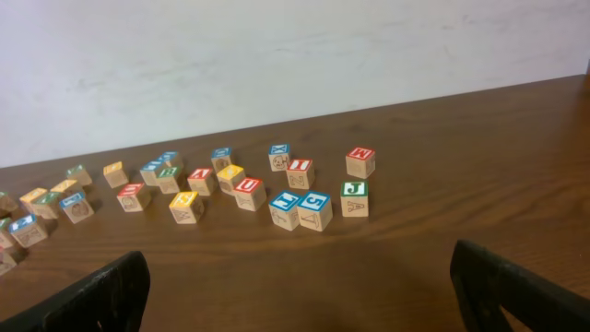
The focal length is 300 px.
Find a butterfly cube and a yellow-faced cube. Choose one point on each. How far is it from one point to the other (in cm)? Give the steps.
Butterfly cube: pixel (283, 204), depth ~ 34.4 cm
Yellow-faced cube: pixel (187, 207), depth ~ 37.4 cm
Offset across the image ~ 12.1 cm
Depth offset = 37.4 - 34.4 = 3.0 cm
Distance = sqrt(offset across the image**2 + depth offset**2) = sqrt(12.1**2 + 3.0**2) = 12.5 cm
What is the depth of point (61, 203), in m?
0.432
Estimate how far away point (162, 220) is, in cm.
40.6
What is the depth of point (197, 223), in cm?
38.7
